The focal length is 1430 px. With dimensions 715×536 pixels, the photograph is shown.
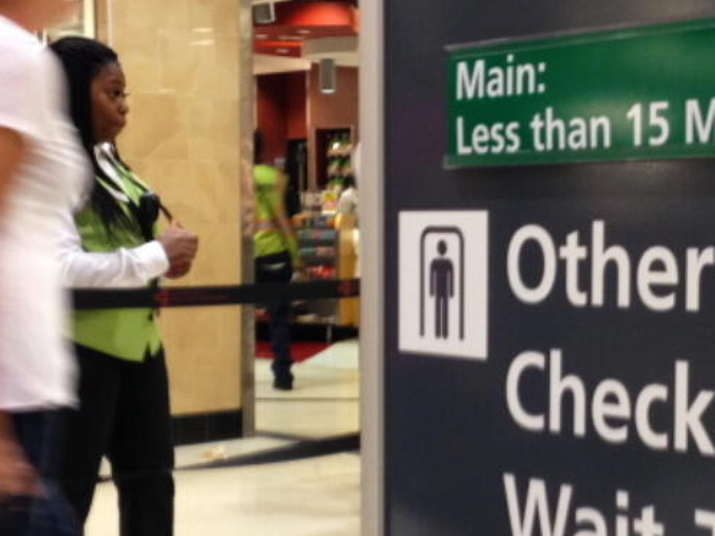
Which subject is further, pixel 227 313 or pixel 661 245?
pixel 227 313

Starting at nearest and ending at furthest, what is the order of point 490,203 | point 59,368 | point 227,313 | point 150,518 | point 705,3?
point 705,3
point 490,203
point 59,368
point 150,518
point 227,313

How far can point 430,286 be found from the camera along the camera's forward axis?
183 centimetres

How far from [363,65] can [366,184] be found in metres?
0.16

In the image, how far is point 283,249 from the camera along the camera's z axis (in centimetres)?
980

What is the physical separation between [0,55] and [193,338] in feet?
20.2

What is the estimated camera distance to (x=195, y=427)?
26.2 ft

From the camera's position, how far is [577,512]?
1.61 meters

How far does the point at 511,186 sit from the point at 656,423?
0.35 metres

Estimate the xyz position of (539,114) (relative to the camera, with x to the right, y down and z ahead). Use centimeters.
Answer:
(21, -18, 164)

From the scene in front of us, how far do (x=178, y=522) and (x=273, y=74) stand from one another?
64.2ft

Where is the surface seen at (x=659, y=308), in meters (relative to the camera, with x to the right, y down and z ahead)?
(0.33, 0.04, 1.52)

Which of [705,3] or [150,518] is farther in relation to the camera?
[150,518]

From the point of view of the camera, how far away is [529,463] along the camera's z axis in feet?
5.53

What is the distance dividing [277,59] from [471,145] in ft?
70.7

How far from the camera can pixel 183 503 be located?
5.87 metres

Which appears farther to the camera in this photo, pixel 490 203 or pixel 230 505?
pixel 230 505

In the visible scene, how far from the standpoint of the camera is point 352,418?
8.57 metres

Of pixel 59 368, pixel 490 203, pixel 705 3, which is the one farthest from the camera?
pixel 59 368

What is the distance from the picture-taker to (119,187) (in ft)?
11.0

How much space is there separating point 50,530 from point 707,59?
123cm

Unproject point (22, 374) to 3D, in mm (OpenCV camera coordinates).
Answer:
(-455, 146, 1998)

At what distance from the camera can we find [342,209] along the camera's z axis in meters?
15.1
